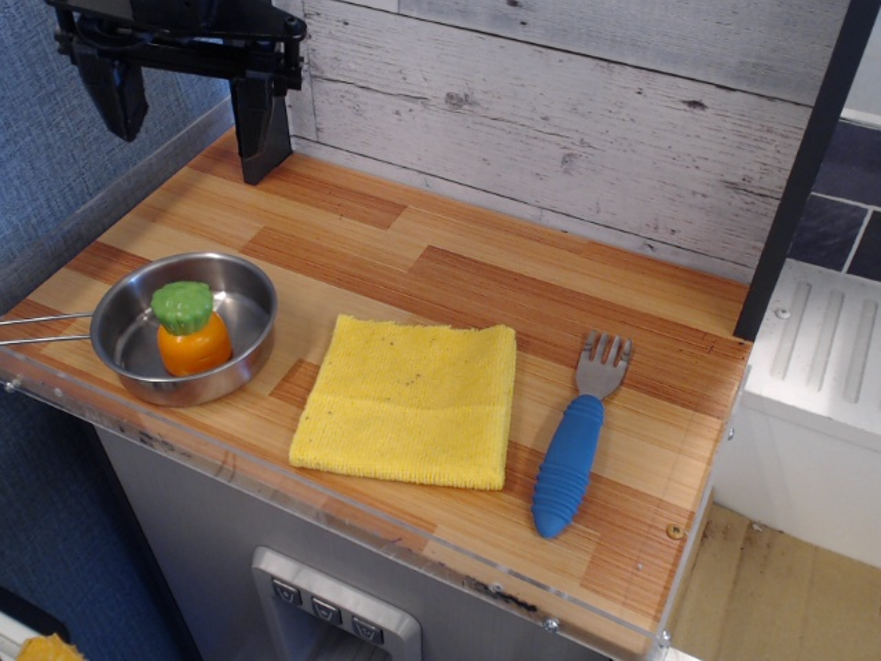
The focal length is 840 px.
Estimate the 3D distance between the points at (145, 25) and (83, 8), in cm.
2.5
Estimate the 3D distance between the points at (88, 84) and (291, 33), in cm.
9.0
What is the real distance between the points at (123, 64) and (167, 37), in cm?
3.5
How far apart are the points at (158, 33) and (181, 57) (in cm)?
2.0
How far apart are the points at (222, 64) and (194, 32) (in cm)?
2.2
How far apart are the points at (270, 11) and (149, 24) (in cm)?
4.7
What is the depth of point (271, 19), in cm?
33.6
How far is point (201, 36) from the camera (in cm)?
32.8
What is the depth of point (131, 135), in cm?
37.7
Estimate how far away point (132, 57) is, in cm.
34.7
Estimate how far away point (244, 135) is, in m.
0.367
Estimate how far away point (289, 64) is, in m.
0.346
